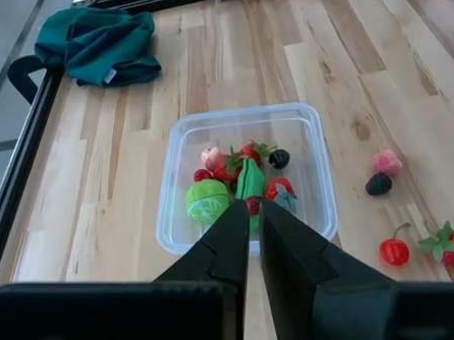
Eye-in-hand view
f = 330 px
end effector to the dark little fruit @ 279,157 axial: 27.2 cm
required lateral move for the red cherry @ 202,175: left
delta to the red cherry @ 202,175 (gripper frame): 4.2 cm left; 9.7 cm down; 26.6 cm forward
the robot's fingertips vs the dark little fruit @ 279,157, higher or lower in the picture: lower
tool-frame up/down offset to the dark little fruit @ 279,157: 7.5 cm down
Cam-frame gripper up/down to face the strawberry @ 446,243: down
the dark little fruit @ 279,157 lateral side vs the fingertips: right
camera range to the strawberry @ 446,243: 30.3 cm
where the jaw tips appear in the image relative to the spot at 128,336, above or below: above
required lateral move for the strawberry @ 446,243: right
